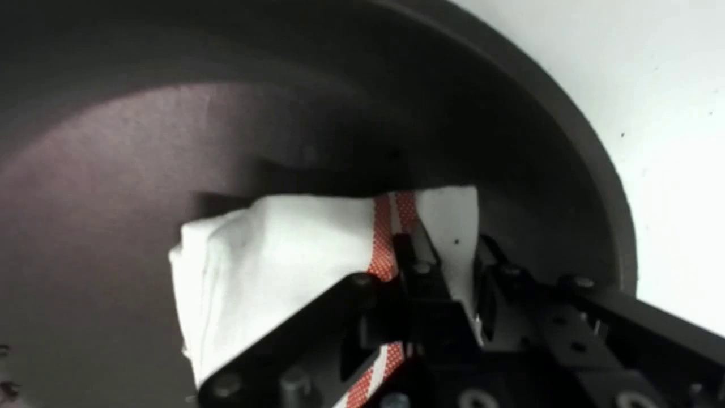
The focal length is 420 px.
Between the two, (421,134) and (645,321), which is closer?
(645,321)

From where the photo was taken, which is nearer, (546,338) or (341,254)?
(546,338)

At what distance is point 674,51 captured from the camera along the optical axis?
0.593 ft

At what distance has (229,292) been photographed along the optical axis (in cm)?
17.4

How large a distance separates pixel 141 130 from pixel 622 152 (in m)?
0.21

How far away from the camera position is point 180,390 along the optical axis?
0.711ft

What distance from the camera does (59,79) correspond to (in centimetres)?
14.0

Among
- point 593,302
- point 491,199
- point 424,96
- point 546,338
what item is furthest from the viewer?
point 491,199

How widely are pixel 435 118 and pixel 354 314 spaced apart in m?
0.09

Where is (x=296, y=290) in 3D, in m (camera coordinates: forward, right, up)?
(0.171, -0.028, -0.035)

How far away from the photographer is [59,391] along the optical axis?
0.662 feet

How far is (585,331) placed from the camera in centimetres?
9.4

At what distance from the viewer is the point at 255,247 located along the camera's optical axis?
0.566 feet

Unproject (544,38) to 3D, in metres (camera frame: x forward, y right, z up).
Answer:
(0.168, 0.073, 0.067)

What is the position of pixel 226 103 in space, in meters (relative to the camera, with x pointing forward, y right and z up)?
(0.156, -0.051, 0.038)

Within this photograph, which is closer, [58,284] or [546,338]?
[546,338]

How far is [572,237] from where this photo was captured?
175 millimetres

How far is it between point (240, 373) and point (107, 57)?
0.383 feet

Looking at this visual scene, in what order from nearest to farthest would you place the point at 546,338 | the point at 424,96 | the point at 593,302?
the point at 546,338, the point at 593,302, the point at 424,96

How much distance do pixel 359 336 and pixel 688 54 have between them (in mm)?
189

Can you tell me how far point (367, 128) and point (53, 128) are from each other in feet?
0.38

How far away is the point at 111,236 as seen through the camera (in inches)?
6.78

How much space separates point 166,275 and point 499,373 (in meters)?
0.15
